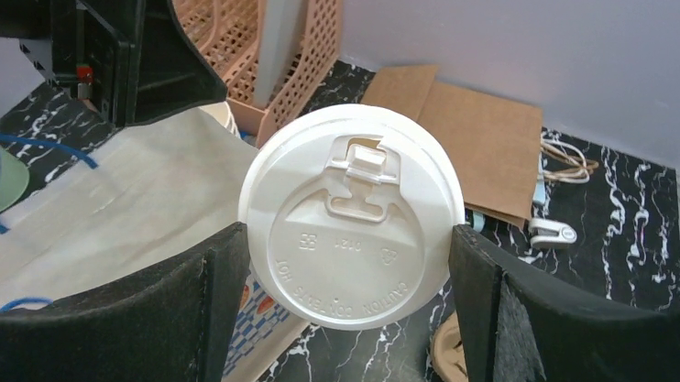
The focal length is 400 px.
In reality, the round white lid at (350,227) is 8 cm wide.
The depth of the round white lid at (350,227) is 14 cm.
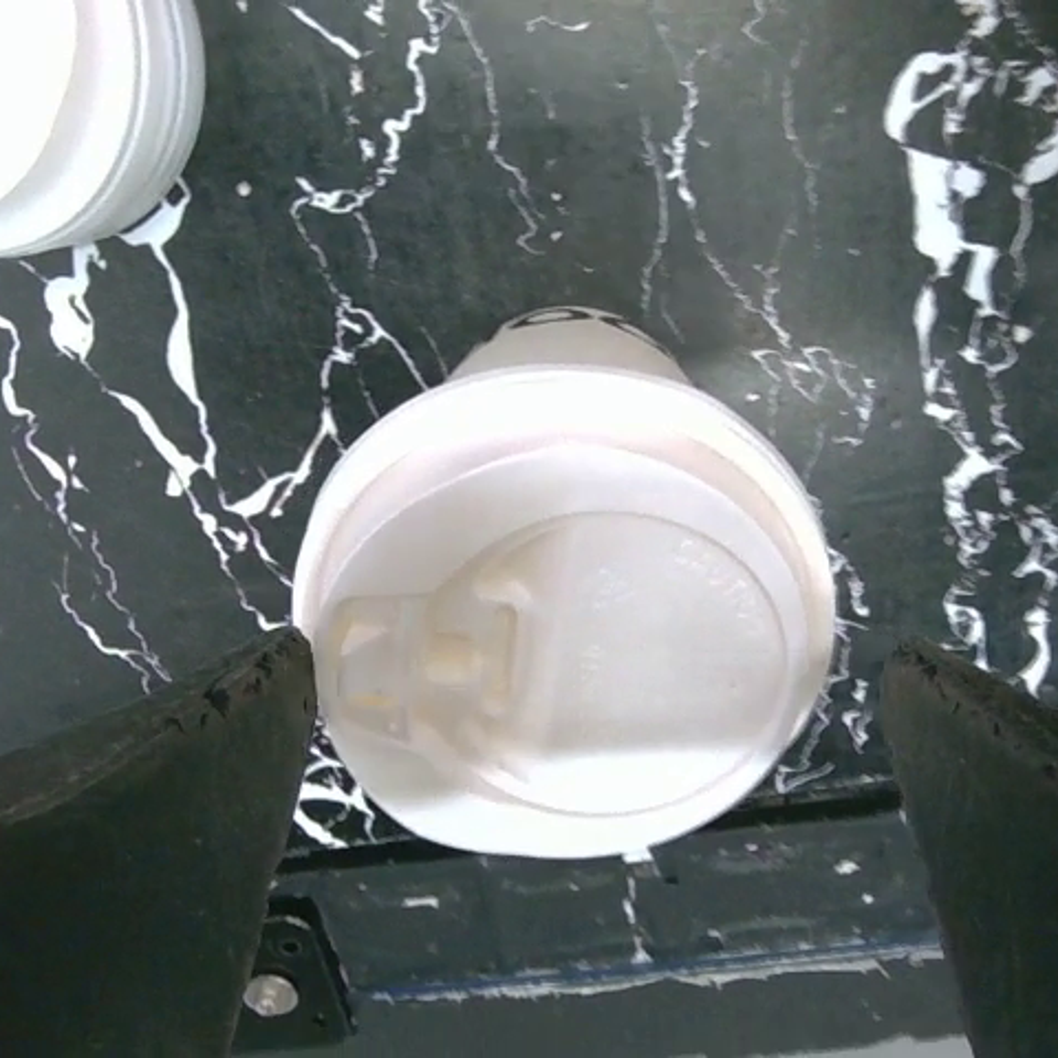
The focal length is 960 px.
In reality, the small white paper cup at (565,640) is 8 cm wide.
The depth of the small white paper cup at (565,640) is 15 cm.
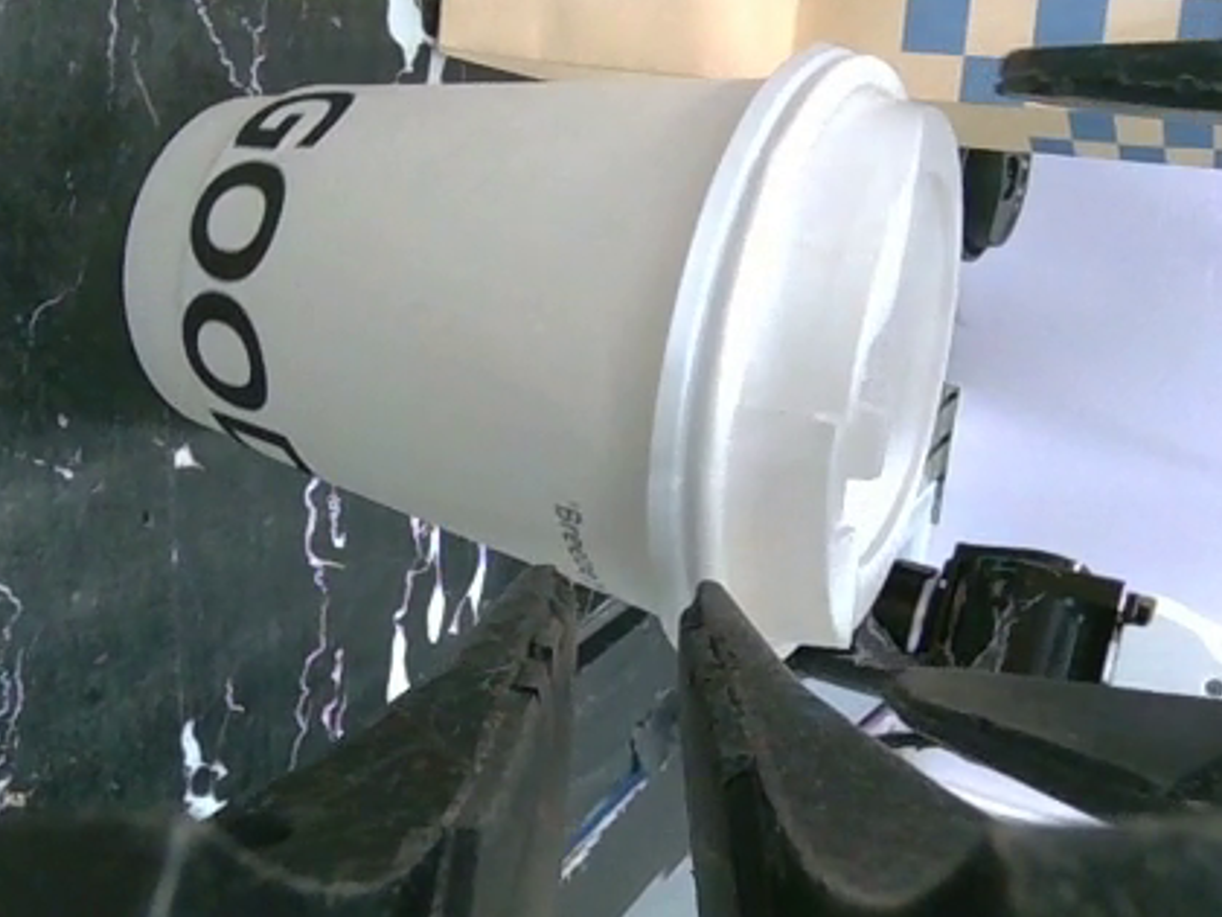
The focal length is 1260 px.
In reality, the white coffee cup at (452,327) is 6 cm wide.
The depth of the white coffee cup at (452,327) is 16 cm.
